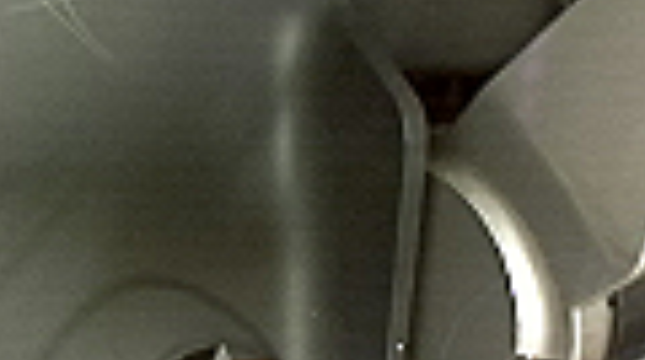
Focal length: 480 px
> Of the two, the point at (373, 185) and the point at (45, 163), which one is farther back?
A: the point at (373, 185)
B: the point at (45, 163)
A
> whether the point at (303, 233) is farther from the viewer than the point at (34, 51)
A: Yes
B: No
A
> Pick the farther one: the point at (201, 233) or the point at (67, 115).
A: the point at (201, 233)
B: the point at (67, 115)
A
